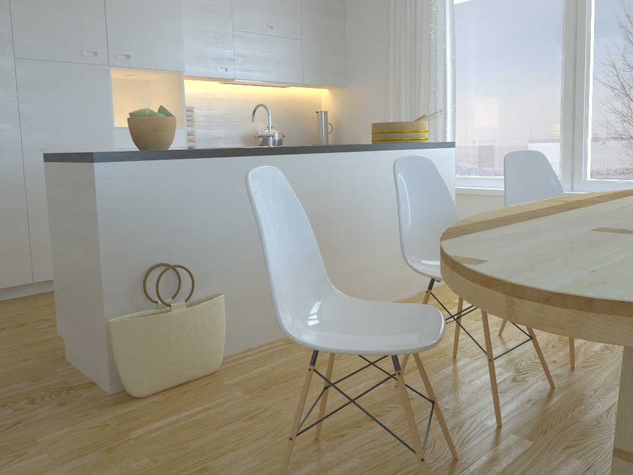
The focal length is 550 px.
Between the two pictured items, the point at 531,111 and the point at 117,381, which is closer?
the point at 117,381

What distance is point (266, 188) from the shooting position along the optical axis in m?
1.51

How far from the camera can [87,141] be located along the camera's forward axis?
12.3 feet

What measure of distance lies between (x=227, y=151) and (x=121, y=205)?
54 centimetres

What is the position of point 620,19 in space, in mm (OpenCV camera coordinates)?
(2148, -1540, 3786)

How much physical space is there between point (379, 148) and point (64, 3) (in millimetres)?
2328

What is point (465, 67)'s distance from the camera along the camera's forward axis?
15.5 ft

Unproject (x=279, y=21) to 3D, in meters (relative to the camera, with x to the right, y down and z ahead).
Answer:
(-0.34, -2.01, 5.00)

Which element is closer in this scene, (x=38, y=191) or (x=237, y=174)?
(x=237, y=174)

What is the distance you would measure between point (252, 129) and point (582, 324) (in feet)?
15.9

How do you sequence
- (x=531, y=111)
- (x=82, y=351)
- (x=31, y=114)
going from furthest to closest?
(x=531, y=111)
(x=31, y=114)
(x=82, y=351)

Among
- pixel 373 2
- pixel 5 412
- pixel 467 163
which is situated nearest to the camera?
pixel 5 412

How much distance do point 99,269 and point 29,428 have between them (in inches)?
23.2

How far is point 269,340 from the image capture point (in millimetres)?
2719

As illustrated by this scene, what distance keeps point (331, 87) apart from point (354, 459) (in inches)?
178

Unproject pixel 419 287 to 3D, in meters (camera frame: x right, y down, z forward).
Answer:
(0.66, 0.32, 3.52)

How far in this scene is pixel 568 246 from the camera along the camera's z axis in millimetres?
1169

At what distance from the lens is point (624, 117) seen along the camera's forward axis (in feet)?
12.7

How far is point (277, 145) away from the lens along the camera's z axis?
528cm

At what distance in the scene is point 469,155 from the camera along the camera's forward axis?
15.8 ft

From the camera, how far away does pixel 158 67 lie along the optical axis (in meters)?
4.04

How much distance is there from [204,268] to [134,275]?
32 centimetres

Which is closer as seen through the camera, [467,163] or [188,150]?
[188,150]
